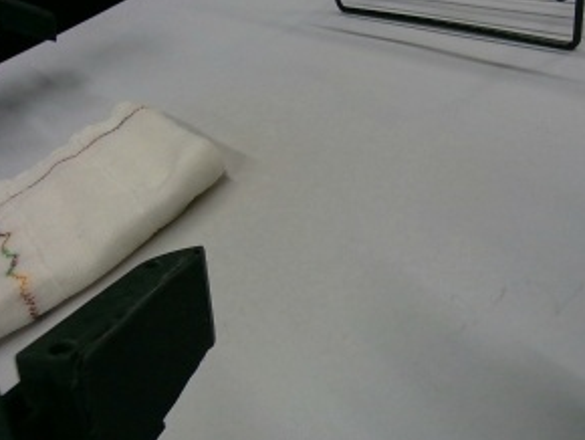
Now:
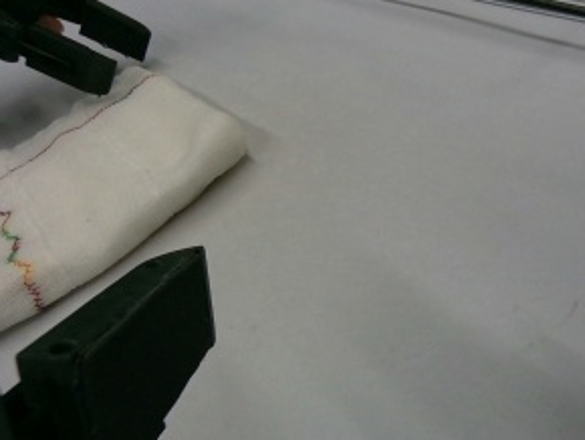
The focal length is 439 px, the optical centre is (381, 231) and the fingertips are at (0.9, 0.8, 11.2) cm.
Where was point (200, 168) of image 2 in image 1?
[181, 187]
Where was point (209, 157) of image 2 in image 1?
[190, 177]
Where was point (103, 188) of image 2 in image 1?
[94, 208]
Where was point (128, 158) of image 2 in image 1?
[116, 181]
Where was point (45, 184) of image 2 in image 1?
[42, 207]
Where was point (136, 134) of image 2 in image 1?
[124, 159]
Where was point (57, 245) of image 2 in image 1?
[51, 259]
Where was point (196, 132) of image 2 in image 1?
[178, 156]
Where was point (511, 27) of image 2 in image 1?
[462, 53]
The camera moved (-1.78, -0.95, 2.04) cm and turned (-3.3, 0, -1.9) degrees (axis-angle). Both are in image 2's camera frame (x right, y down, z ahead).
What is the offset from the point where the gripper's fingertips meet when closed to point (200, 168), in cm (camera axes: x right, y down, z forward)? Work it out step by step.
In image 1: (181, 187)
Lens distortion: small
Corrected for the turn = (181, 187) rotated by (3.3, 0, 1.9) degrees = (181, 155)
Parallax in x = 181 − 200 = -19 px
Pixels from centre = 181 − 381 = -200 px
Depth = (focal length × move right − pixels from centre × move ahead) ÷ parallax = (439 × (-1.78) − (-200) × 2.04) ÷ (-19) = (-781.42 − (-408)) ÷ (-19) = -373.42 ÷ (-19) = 19.7 cm
Right of the camera = (x − centre x) × depth ÷ focal length = (200 − 381) × 19.7 ÷ 439 = -8.1 cm
Down from the camera = (y − centre y) × depth ÷ focal length = (168 − 231) × 19.7 ÷ 439 = -2.8 cm
Offset = (right, down, depth) − fingertips = (-8.1, -2.8, 19.7) − (0.9, 0.8, 11.2) = (-9.0, -3.6, 8.5) cm
Between the fingers? no
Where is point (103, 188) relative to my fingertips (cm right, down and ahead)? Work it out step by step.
In image 1: (94, 208)
Lens distortion: small
Corrected for the turn = (94, 208) rotated by (3.3, 0, 1.9) degrees = (94, 173)
Parallax in y = 173 − 188 = -15 px
Pixels from centre = 173 − 231 = -58 px
Depth = (focal length × move down − pixels from centre × move ahead) ÷ parallax = (439 × (-0.95) − (-58) × 2.04) ÷ (-15) = (-417.05 − (-118.32)) ÷ (-15) = -298.73 ÷ (-15) = 19.9 cm
Right of the camera = (x − centre x) × depth ÷ focal length = (103 − 381) × 19.9 ÷ 439 = -12.6 cm
Down from the camera = (y − centre y) × depth ÷ focal length = (188 − 231) × 19.9 ÷ 439 = -1.9 cm
Offset = (right, down, depth) − fingertips = (-12.6, -1.9, 19.9) − (0.9, 0.8, 11.2) = (-13.5, -2.7, 8.7) cm
Between the fingers? no
